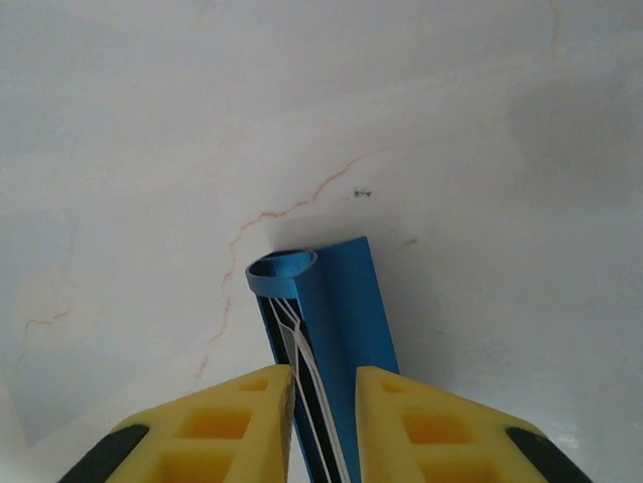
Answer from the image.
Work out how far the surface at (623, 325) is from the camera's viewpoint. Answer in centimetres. Estimated at 11.1 cm.
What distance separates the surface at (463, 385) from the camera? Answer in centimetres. Around 14.0 cm.
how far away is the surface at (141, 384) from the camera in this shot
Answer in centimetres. Its depth is about 24.4 cm.
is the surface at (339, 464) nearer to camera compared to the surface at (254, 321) yes
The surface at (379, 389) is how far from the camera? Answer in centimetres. 7.7 cm, roughly.
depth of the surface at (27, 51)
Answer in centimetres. Approximately 21.5 cm.
